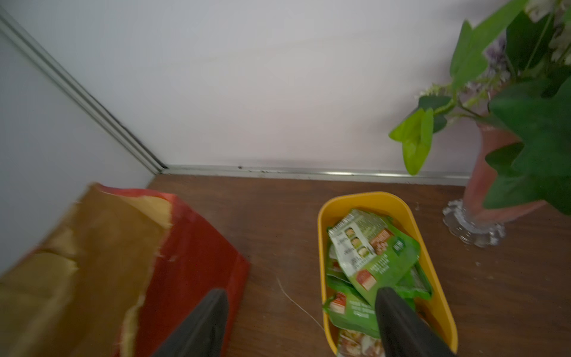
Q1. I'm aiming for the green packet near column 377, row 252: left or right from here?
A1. Confirmed: right.

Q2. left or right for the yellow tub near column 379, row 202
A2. right

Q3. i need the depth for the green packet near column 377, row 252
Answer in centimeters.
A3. Roughly 31.0 centimeters from the viewpoint.

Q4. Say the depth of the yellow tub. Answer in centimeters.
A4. That's 38.4 centimeters.

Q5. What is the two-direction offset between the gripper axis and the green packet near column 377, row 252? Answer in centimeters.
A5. Shift 13.2 centimeters right and 14.5 centimeters down.

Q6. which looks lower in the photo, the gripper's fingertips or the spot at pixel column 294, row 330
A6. In the photo, the spot at pixel column 294, row 330 appears lower than the gripper's fingertips.

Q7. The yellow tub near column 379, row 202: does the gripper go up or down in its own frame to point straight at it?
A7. You'd move down.

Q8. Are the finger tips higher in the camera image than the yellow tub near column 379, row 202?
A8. No.

